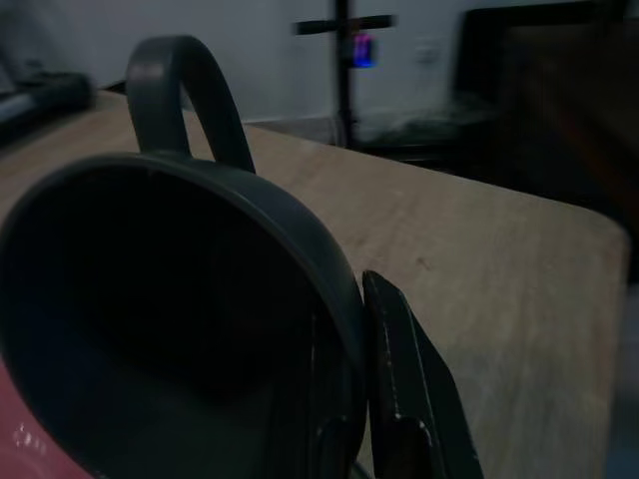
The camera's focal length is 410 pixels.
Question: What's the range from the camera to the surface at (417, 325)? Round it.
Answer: 8 centimeters

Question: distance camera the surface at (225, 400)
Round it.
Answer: 13 centimeters

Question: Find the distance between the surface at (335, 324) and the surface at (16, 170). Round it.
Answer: 52 centimeters

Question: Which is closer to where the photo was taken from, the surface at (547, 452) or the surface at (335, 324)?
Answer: The surface at (335, 324)

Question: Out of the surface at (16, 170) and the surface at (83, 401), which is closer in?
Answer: The surface at (83, 401)

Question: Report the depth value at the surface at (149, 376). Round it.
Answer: 12 centimeters

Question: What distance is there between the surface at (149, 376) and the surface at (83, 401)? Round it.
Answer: 2 centimeters

